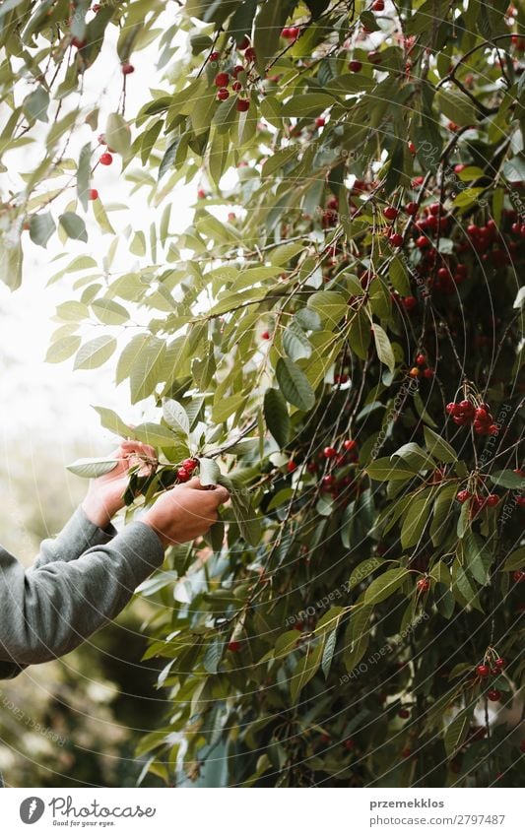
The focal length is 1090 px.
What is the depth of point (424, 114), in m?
1.384
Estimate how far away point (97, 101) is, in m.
1.359
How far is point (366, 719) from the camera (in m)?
1.723
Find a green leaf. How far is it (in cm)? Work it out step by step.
Location: (84, 174)
Edge pixels: (84, 208), (87, 143)
Span in pixels = sqrt((87 - 84)**2 + (208 - 143)**2) = 65 px
Real span ~ 8.0 cm
Depth = focal length * real span / span in pixels = 1090 * 8.0 / 65 = 134.2 cm
